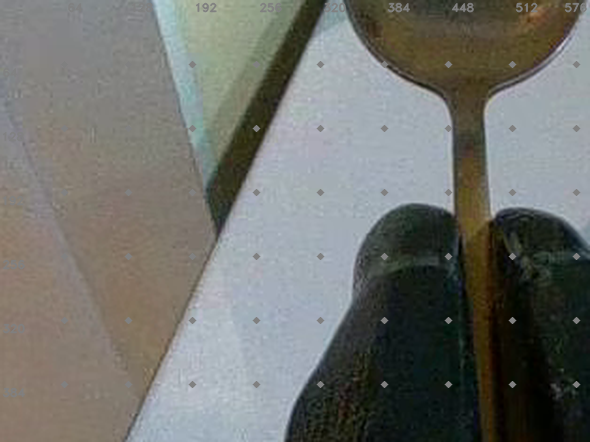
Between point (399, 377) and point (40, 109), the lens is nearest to point (399, 377).
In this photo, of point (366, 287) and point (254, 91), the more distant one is point (254, 91).
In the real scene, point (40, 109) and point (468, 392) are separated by 0.331 m, point to point.
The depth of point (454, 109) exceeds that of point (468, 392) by 0.061 m.
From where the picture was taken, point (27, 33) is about 0.331 m away.
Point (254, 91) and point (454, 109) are 0.300 m apart.
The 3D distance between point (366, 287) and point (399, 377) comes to 0.017 m.
